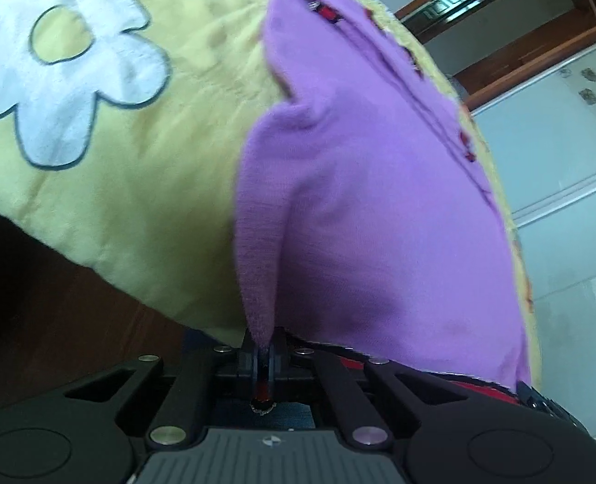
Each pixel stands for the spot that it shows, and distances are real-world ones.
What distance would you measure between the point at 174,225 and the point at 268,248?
37 mm

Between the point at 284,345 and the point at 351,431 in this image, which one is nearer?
the point at 351,431

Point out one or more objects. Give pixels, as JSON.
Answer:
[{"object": "white wardrobe", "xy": [574, 140]}]

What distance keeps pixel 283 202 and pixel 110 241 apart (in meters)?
0.070

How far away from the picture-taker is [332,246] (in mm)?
156

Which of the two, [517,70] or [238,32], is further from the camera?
[517,70]

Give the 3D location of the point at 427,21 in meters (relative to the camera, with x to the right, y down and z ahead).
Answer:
(1.663, -2.740, 3.417)

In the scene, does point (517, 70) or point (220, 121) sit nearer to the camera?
point (220, 121)

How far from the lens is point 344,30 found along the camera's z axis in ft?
0.969

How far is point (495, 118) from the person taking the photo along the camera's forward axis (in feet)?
4.584

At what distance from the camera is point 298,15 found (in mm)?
230

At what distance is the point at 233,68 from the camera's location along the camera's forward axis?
15.2 centimetres

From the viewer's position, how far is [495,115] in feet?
4.624

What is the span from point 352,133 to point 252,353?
0.483ft

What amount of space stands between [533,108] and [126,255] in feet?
5.624

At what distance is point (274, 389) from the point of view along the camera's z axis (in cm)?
9.5

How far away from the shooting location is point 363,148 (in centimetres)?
20.5

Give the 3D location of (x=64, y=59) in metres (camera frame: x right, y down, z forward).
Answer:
(-0.087, -0.072, 0.095)
